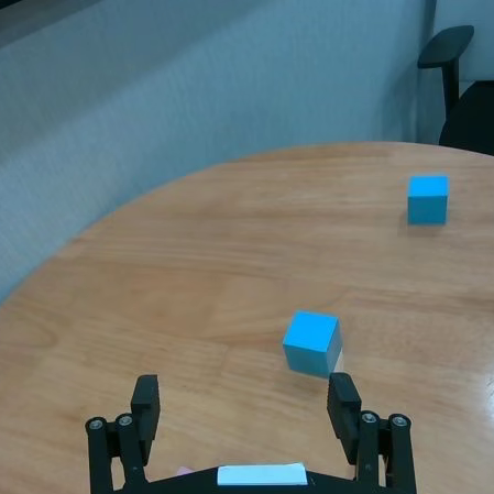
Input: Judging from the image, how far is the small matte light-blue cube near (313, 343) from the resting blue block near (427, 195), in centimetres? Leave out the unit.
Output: 17.4
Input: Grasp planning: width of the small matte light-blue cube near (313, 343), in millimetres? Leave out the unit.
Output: 39
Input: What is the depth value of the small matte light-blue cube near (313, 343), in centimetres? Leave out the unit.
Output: 27.9
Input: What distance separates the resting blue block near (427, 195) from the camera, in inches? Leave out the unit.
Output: 14.0
